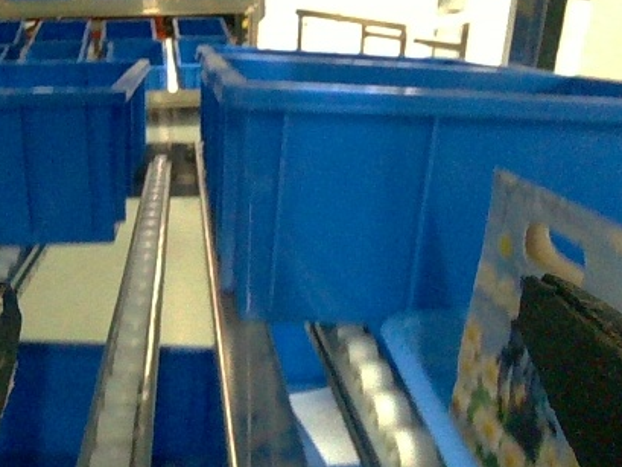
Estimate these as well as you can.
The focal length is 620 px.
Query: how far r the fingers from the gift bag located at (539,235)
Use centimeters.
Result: About 23.6 cm
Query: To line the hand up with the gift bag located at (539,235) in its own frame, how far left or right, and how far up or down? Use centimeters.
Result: Right 14.1 cm, then down 10.7 cm
